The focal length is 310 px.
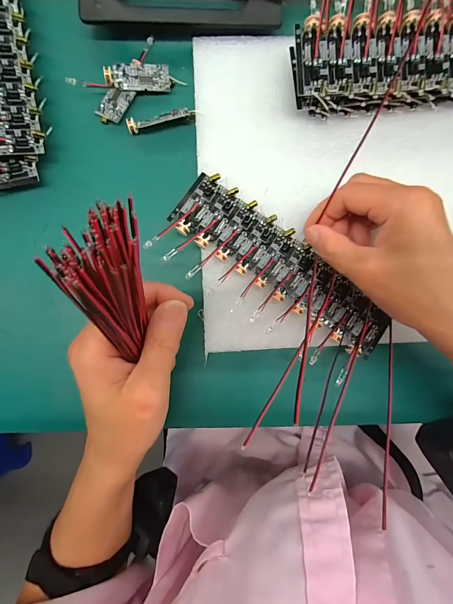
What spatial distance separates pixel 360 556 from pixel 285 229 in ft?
0.671

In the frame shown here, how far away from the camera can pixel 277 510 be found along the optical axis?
196 mm

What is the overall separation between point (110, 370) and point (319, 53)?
0.224 meters

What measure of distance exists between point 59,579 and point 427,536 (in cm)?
23.8

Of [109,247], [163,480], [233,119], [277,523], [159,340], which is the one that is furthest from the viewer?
[163,480]

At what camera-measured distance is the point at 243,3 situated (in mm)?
212

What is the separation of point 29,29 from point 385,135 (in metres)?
0.251

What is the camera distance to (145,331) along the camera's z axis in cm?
16.2

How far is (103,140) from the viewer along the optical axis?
0.217 m

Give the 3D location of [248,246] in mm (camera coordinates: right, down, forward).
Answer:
(15, -38, 209)

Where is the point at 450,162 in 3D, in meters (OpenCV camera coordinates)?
(0.160, -0.100, 0.222)

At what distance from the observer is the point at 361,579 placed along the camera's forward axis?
0.171m

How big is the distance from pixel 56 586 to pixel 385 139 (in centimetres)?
37.8

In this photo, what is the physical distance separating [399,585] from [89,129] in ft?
1.079

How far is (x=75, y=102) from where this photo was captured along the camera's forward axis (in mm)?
209

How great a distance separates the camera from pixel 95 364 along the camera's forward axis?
0.496ft

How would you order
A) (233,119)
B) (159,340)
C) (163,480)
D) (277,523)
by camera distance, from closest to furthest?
(159,340) < (277,523) < (233,119) < (163,480)

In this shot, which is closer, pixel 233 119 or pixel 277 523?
pixel 277 523

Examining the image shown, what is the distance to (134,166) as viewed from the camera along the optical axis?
22.1 centimetres

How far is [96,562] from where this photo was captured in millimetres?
206

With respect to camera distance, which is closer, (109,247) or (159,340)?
(109,247)

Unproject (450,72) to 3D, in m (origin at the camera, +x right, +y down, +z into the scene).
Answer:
(0.142, -0.146, 0.198)

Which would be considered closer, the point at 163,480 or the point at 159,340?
the point at 159,340
